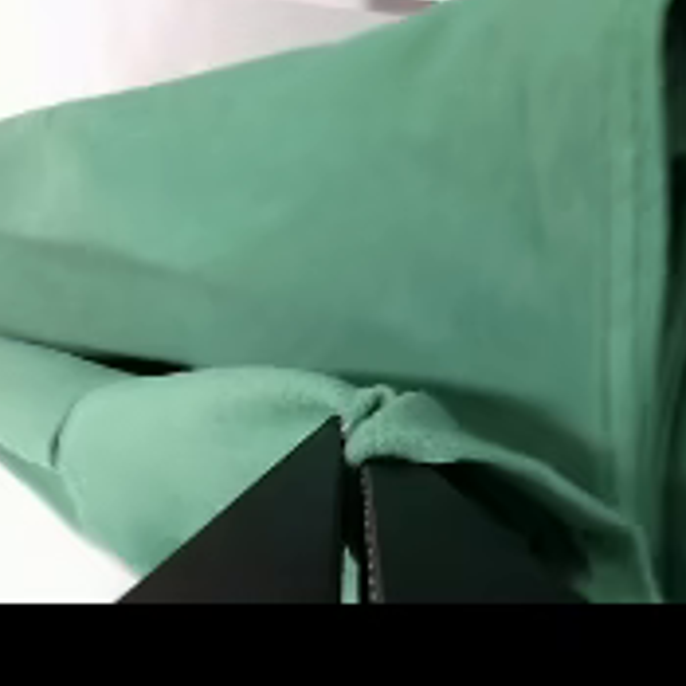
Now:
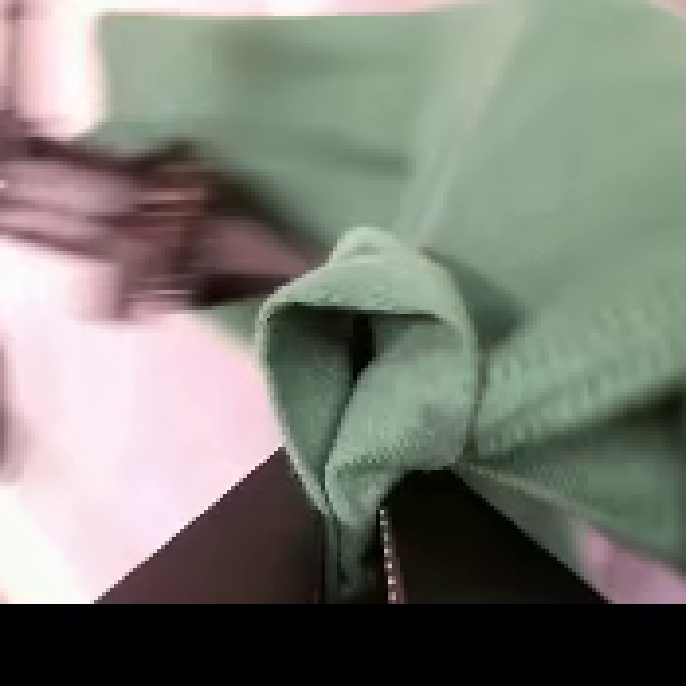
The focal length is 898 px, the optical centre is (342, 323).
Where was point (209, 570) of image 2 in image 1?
on the gripper
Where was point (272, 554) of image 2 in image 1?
on the gripper
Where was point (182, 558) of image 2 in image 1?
on the gripper
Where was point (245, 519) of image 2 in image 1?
on the gripper
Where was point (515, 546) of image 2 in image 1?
on the gripper
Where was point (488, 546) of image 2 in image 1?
on the gripper
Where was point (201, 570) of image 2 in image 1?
on the gripper
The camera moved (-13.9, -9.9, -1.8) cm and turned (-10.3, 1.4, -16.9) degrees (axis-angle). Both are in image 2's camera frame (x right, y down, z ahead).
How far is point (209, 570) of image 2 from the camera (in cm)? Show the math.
Match in image 1: it moves with the camera, so can't triangulate
Estimated depth ≈ 13.0 cm
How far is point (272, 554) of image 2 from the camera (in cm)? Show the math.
Match in image 1: it moves with the camera, so can't triangulate
Estimated depth ≈ 13.3 cm
